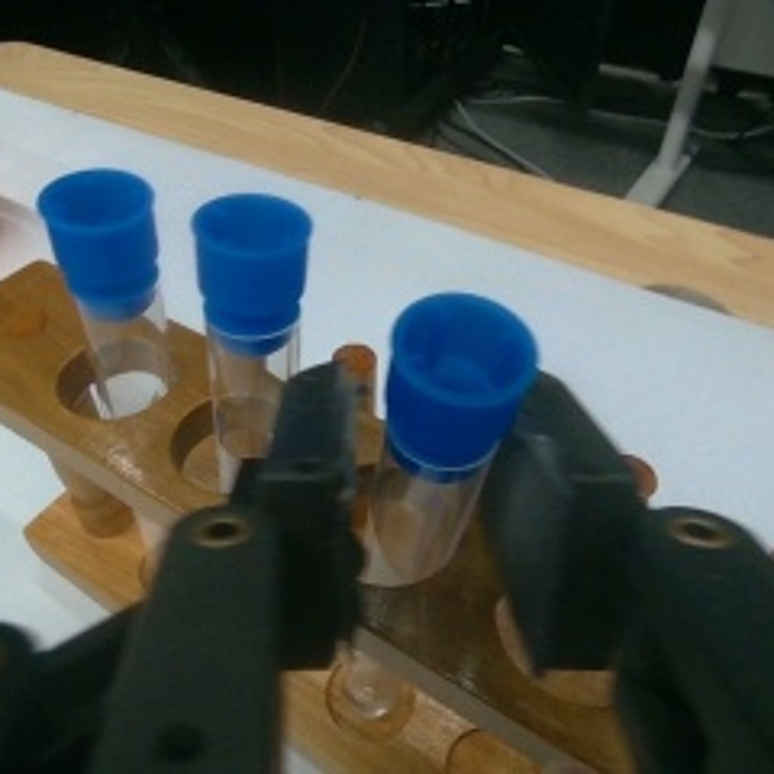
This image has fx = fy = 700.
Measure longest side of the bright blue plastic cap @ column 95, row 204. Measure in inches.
0.9 in

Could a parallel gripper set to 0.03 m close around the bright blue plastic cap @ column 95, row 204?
yes

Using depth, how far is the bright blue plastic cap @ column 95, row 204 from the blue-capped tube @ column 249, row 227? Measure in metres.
0.025 m

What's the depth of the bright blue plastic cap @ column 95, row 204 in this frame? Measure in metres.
0.104 m

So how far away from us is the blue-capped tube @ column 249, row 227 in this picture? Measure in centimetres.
9.7 cm

